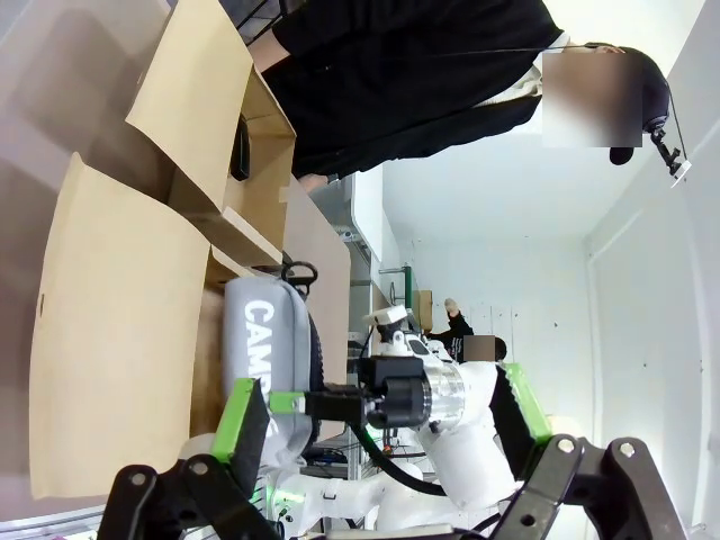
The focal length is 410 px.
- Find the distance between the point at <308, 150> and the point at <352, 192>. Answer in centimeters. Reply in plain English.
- It's about 59.2 cm.
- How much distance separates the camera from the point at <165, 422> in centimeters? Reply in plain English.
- 32.1 cm, roughly.
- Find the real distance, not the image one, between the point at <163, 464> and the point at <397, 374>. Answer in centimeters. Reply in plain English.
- Looks like 27.6 cm.
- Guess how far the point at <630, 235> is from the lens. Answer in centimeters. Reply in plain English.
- 273.8 cm.
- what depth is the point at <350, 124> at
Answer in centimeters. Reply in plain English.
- About 81.8 cm from the camera.
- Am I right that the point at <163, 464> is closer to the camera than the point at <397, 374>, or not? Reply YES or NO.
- YES
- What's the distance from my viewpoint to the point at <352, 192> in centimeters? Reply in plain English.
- The depth is 147.8 cm.
